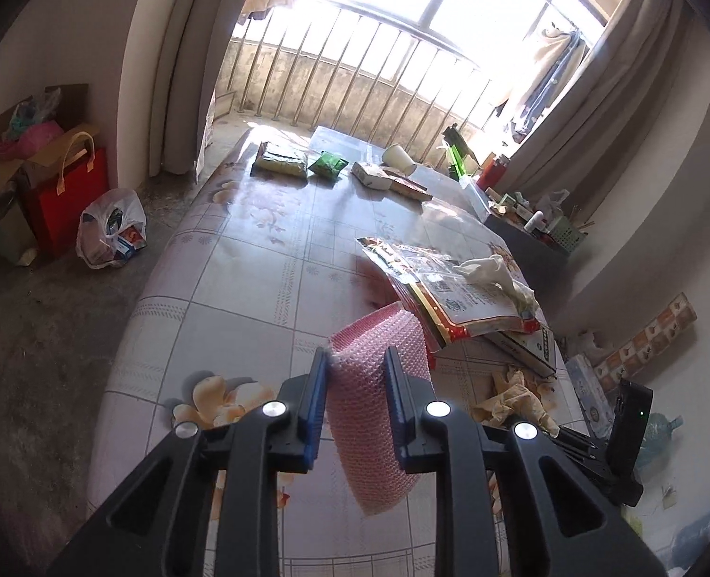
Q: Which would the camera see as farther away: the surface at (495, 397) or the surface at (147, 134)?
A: The surface at (147, 134) is deeper.
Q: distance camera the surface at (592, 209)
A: That's 107.7 cm.
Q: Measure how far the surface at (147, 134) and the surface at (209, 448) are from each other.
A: Close to 127.8 cm.
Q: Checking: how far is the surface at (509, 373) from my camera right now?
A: It's about 32.7 cm away.
